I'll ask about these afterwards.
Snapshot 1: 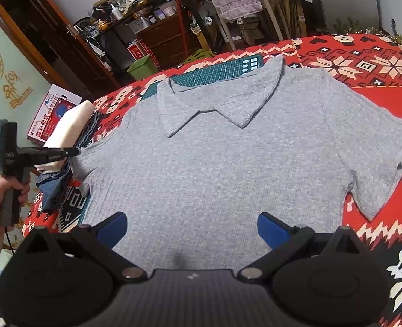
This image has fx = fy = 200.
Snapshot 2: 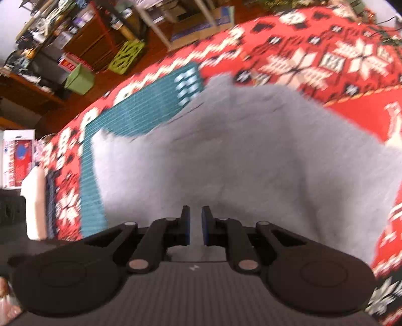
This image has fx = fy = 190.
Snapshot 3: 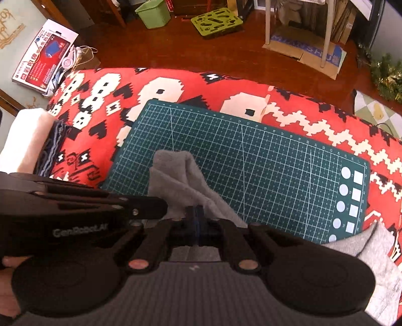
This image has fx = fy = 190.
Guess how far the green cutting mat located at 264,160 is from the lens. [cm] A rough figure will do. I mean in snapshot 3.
18 cm from the camera.
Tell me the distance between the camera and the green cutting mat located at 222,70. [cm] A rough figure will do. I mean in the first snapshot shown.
I'd say 40 cm.
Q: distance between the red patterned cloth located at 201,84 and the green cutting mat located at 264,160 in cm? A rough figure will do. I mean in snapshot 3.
About 13 cm, straight-line.
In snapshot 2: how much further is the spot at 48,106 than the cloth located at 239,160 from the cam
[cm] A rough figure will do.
Around 167 cm, I think.
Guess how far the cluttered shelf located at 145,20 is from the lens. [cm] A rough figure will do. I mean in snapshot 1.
About 150 cm.
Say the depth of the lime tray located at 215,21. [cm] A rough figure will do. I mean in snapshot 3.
Somewhere near 101 cm.
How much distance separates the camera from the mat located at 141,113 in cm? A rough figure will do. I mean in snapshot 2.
31 cm from the camera.
